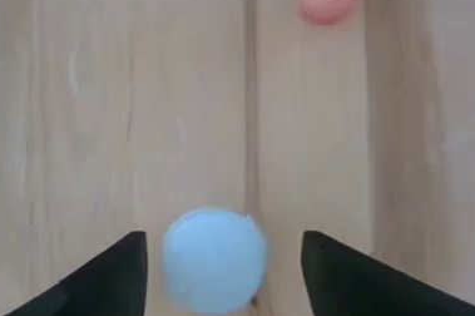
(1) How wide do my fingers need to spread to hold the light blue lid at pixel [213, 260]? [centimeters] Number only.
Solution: 2.5
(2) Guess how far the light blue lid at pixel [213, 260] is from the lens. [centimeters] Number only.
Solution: 9.9
